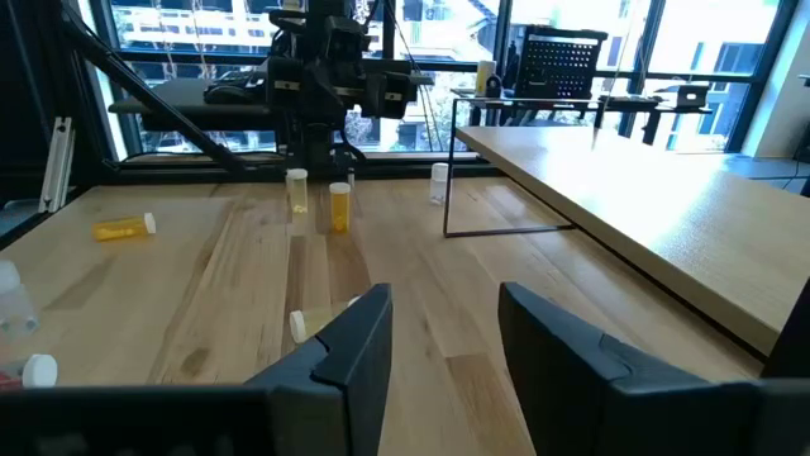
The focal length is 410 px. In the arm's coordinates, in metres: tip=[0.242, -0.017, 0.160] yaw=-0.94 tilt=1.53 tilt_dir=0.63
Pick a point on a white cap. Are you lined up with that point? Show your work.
White cap: at (41, 371)
Going straight down, the gripper lands: below the image
Error right in the image: about -0.261 m
Error up in the image: about 0.127 m
Image right, in the arm's axes = (cos(yaw), sin(yaw)) = (cos(-0.94), sin(-0.94)) = (0.590, -0.808)
Image up, in the arm's axes = (-sin(yaw), cos(yaw)) = (0.808, 0.590)
Move = error right * image right + error up * image up = -0.261 * (0.590, -0.808) + 0.127 * (0.808, 0.590) = (-0.051, 0.286) m
New position = tip + move = (0.242, -0.017) + (-0.051, 0.286) = (0.191, 0.269) m
Length of the move = sqrt((-0.051)^2 + 0.286^2) = 0.291 m
Lined up (within 0.02 m)? 0.291 >= 0.02, so no
